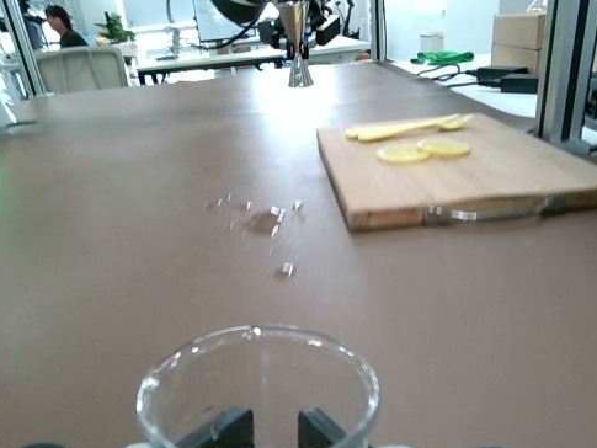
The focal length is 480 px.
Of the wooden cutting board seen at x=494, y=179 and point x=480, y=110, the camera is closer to the wooden cutting board seen at x=494, y=179.
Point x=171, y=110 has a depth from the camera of one hundred ten centimetres.
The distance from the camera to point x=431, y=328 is twenty-six centimetres.
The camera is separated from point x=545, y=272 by thirty centimetres.
